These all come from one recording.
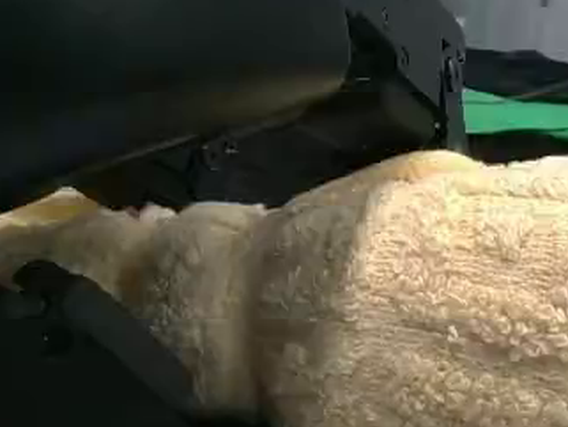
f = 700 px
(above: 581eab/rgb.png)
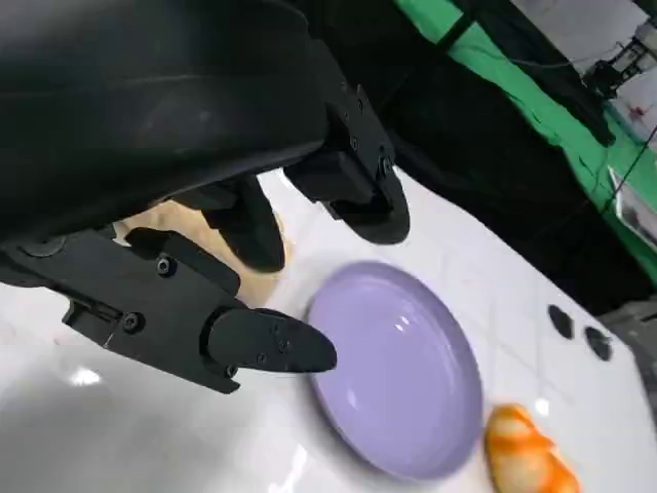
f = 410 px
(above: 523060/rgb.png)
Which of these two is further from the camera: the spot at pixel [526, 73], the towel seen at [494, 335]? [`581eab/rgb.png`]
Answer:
spot at pixel [526, 73]
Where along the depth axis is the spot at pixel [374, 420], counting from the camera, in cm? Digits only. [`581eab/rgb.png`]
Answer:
9.5
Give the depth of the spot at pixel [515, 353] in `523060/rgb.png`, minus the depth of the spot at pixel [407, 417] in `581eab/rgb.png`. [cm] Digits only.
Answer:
41.3
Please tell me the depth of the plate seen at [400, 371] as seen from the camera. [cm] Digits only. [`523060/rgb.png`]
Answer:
37.9
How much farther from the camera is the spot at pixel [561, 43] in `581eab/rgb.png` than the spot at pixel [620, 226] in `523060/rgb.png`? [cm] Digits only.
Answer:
81.9
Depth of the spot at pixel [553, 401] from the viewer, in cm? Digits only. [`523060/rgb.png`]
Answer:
49.7
